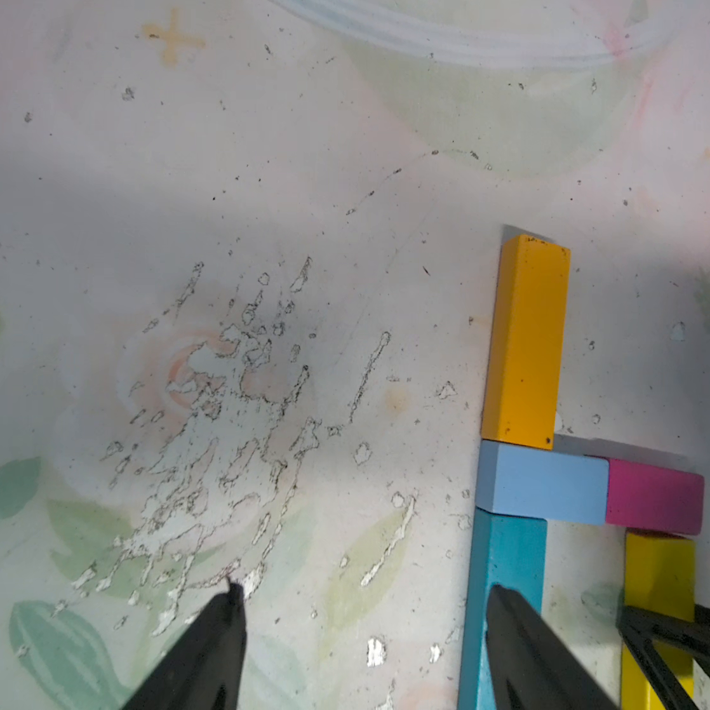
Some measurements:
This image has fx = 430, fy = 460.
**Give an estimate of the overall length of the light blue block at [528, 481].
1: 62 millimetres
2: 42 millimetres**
1

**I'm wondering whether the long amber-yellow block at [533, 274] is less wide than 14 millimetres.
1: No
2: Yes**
1

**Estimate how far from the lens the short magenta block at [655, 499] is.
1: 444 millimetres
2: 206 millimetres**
2

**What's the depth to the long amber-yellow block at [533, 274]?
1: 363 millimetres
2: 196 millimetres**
2

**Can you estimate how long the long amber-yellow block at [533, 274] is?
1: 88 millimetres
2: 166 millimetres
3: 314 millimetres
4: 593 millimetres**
1

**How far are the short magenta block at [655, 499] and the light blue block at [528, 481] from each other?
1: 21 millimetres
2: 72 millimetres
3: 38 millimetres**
2

